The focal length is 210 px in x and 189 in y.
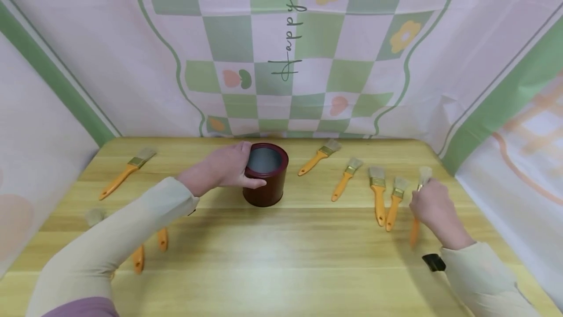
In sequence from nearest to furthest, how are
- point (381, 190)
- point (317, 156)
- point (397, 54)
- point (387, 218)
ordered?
point (397, 54), point (387, 218), point (381, 190), point (317, 156)

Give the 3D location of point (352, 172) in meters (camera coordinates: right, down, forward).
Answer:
(0.224, 0.042, 0.579)

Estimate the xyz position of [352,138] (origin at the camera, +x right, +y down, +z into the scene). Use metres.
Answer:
(0.266, -0.074, 0.685)

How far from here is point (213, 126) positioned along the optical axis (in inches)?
24.90

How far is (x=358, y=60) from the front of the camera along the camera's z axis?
1.430 ft

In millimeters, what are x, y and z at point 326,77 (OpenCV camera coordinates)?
(126, -202, 475)

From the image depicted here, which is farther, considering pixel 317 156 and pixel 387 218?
pixel 317 156

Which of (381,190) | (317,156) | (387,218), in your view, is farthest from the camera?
(317,156)

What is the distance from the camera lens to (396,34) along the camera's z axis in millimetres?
397

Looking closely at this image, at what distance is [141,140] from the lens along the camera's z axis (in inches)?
25.31

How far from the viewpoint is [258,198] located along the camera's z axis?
1.622 feet

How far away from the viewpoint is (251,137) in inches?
26.95

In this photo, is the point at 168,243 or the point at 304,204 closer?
the point at 168,243

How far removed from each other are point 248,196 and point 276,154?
0.14 metres

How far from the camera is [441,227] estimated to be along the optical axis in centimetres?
32.3

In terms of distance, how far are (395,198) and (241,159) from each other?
40.0 centimetres

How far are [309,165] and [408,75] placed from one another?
327 millimetres

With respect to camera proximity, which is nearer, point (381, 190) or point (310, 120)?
point (381, 190)

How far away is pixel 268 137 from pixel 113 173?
0.44m

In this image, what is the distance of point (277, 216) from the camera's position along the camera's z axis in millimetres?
479

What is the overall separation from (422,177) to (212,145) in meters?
0.54

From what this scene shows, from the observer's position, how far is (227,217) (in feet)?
1.56

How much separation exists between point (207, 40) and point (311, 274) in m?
0.53
